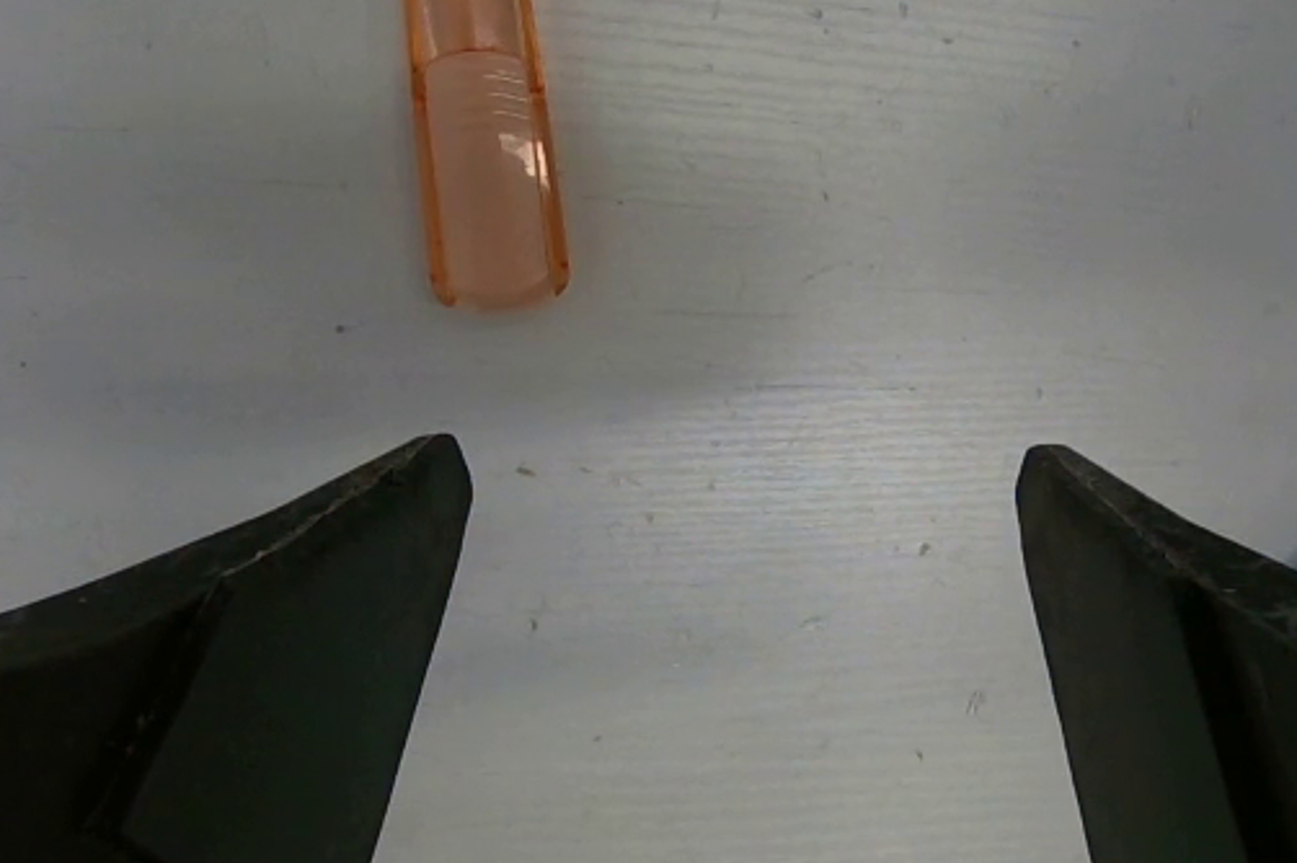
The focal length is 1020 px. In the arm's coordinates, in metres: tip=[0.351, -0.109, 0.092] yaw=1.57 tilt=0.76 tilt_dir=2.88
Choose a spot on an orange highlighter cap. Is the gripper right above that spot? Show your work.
Orange highlighter cap: at (474, 55)
Spot straight below the gripper: (670, 375)
Gap right in the image ≈ -0.037 m
Gap up in the image ≈ 0.065 m
Image right, in the arm's axes = (cos(yaw), sin(yaw)) = (cos(1.57), sin(1.57)) = (0.001, 1.000)
Image up, in the arm's axes = (-sin(yaw), cos(yaw)) = (-1.000, 0.001)
Move = gap right · image right + gap up · image up = -0.037 · (0.001, 1.000) + 0.065 · (-1.000, 0.001) = (-0.065, -0.037) m
New position = tip + move = (0.351, -0.109) + (-0.065, -0.037) = (0.286, -0.146) m
Distance to move = √((-0.065)² + (-0.037)²) = 0.075 m
Lined up (within 0.02 m)? 0.075 ≥ 0.02, so no
